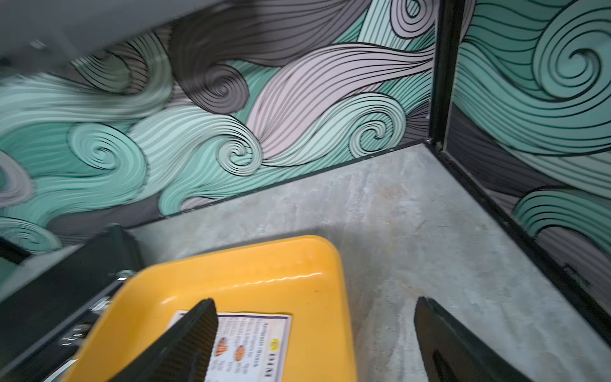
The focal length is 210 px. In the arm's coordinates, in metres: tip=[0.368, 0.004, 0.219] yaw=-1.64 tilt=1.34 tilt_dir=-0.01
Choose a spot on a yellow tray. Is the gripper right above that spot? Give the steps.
Yellow tray: pixel (264, 264)
Where the gripper would land: below the picture
Gap right in the picture ≈ -0.124 m
Gap up in the picture ≈ 0.151 m
Picture right, in the arm's axes = (cos(yaw), sin(yaw)) = (cos(-1.64), sin(-1.64)) = (-0.069, -0.998)
Picture up, in the arm's axes = (-sin(yaw), cos(yaw)) = (0.998, -0.069)
Move = gap right × picture right + gap up × picture up = -0.124 × (-0.069, -0.998) + 0.151 × (0.998, -0.069) = (0.159, 0.113) m
Target = tip + move = (0.368, 0.004) + (0.159, 0.113) = (0.527, 0.117) m
Distance to move = √(0.159² + 0.113²) = 0.195 m
Lined up (within 0.02 m)? 0.195 ≥ 0.02, so no
